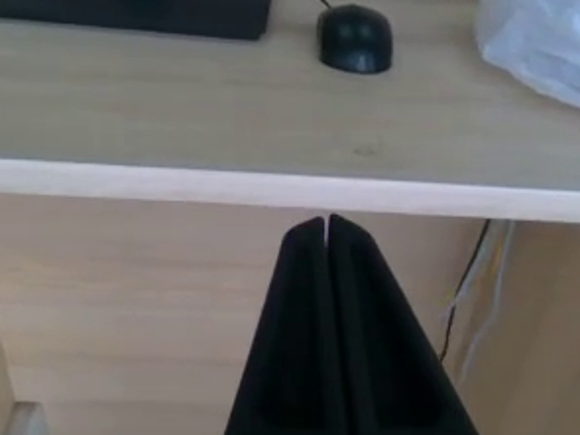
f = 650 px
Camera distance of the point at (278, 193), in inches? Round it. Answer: 12 in
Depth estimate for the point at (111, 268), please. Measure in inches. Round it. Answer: 34 in
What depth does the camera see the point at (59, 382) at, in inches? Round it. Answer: 39 in
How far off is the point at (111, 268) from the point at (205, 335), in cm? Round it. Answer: 18 cm
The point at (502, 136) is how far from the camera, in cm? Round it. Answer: 37 cm
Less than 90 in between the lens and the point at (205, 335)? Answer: yes
